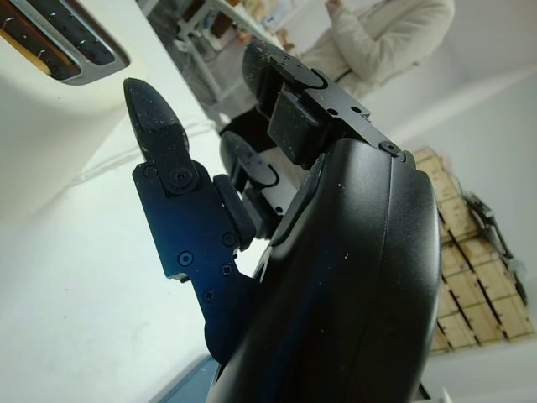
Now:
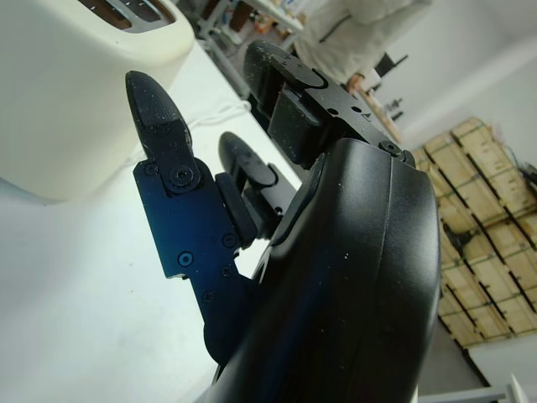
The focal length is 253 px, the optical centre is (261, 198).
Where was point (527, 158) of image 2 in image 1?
[472, 188]
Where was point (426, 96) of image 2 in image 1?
[389, 123]
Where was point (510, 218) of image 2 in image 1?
[453, 241]
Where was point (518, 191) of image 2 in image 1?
[462, 218]
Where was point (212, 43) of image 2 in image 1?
[191, 46]
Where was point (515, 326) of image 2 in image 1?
[453, 341]
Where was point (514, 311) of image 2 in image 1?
[453, 327]
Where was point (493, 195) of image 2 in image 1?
[440, 219]
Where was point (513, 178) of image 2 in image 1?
[458, 205]
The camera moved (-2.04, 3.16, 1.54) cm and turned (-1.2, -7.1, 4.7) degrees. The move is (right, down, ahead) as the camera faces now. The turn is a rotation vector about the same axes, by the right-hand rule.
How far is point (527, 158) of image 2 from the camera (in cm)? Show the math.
Same point in image 1: (472, 188)
Lens distortion: too large to triangulate
Estimated depth ≈ 245.2 cm
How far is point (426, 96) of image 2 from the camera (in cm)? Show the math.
Same point in image 1: (389, 123)
Lens distortion: small
With the camera's turn undone = (389, 123) rotated by (1.2, 7.1, -4.7) degrees = (425, 99)
Disparity in y = 99 − 96 = 3 px, too small to triangulate
Estimated depth ≈ 290.2 cm
